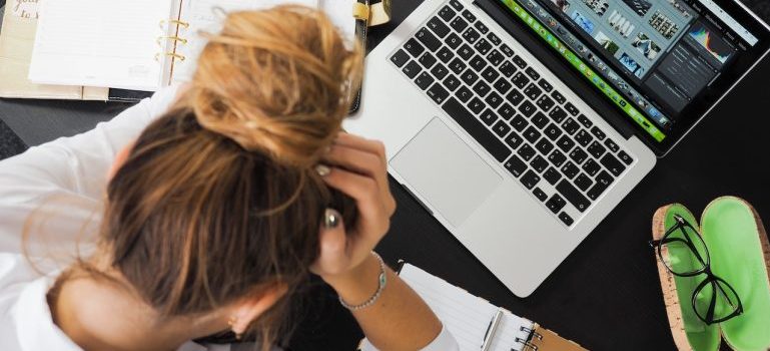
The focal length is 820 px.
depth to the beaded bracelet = 790 millimetres
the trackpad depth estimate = 917 millimetres
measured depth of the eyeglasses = 895 millimetres
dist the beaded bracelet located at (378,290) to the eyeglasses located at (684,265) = 350 millimetres
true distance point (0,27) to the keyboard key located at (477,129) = 546 millimetres
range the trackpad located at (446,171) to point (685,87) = 266 millimetres
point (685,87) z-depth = 822 millimetres
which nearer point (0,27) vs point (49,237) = Point (49,237)
